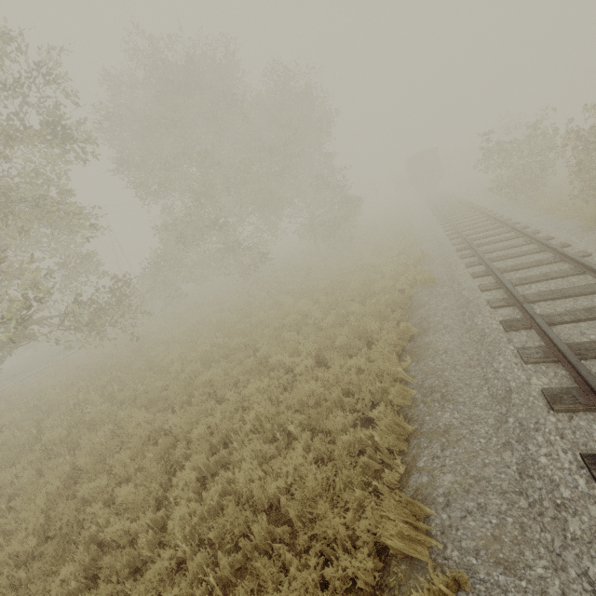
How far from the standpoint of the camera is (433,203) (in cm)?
2442

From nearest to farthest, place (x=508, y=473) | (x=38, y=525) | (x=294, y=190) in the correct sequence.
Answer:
(x=508, y=473) → (x=38, y=525) → (x=294, y=190)

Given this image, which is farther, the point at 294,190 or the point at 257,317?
the point at 294,190

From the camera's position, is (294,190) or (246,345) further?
(294,190)

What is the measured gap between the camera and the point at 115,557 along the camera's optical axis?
14.9 feet

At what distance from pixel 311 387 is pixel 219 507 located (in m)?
2.58

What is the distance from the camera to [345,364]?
7.07 m

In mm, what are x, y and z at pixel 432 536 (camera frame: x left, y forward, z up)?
(-1353, 2996, -2402)

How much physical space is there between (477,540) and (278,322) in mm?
8787

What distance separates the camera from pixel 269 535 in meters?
3.99

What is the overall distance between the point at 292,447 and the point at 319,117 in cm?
2014

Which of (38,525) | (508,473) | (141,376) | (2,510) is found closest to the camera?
(508,473)

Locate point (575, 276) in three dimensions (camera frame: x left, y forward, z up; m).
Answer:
(-6.03, 6.49, 0.48)

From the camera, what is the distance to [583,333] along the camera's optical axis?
4.71 metres

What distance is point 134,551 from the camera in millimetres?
4211

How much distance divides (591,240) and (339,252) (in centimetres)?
1251

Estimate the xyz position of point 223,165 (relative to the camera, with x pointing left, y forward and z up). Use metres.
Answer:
(4.34, 17.27, 7.69)

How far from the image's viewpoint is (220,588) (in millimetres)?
3635

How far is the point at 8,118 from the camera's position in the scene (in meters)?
7.20

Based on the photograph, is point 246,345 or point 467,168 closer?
point 246,345

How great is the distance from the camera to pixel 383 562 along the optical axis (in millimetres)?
3301
